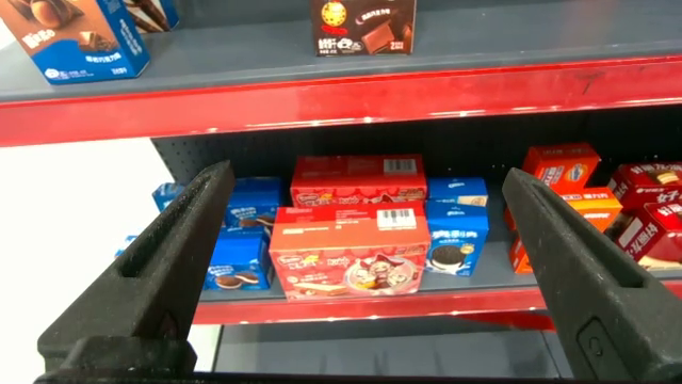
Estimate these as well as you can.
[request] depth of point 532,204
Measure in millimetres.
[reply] around 108 mm
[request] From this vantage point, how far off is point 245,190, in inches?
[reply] around 25.0 in
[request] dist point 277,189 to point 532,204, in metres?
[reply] around 0.551 m
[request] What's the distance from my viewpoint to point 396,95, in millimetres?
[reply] around 303 mm
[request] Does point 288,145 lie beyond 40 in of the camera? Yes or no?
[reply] no
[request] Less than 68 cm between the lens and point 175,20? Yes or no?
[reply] yes
